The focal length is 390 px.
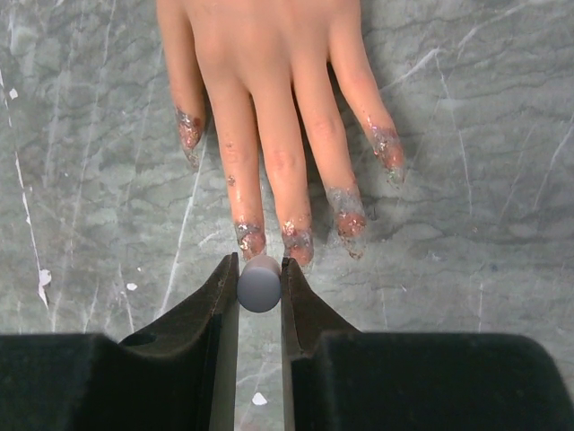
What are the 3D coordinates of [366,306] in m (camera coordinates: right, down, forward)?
(0.040, 0.046, 0.196)

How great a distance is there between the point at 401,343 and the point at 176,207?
0.200 metres

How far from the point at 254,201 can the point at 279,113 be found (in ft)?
0.131

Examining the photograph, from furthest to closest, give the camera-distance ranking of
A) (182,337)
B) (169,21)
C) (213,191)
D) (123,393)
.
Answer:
1. (213,191)
2. (169,21)
3. (182,337)
4. (123,393)

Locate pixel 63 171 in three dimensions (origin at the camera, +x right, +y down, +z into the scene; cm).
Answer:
(-14.2, -2.8, 24.2)

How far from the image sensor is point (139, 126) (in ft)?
0.700

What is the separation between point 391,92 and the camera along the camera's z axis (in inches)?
6.52

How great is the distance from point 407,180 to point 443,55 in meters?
0.052

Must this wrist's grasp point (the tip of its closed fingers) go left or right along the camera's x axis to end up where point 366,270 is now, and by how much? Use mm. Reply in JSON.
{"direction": "right", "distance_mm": 48}

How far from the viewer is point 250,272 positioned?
130 millimetres

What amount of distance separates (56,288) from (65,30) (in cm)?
17.3

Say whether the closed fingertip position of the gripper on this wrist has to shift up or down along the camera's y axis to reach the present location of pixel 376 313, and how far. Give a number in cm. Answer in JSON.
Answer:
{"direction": "down", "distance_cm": 3.1}

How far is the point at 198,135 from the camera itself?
0.603 feet

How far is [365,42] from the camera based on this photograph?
163 mm

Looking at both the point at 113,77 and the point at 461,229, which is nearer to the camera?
the point at 461,229

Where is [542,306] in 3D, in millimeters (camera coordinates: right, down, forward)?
(109, 39, 168)

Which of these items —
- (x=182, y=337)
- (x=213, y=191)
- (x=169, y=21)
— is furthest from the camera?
(x=213, y=191)

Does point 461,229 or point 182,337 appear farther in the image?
point 461,229

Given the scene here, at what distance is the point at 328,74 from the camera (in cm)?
16.9

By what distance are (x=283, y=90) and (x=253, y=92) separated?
0.043 ft

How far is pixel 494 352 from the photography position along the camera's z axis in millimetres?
33

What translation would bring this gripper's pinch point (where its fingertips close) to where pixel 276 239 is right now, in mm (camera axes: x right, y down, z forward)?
(5, -6, 54)

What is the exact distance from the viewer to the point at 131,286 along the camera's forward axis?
24.8 centimetres

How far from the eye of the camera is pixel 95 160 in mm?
230

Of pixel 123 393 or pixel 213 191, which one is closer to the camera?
pixel 123 393

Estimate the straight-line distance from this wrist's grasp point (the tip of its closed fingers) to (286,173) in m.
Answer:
0.042
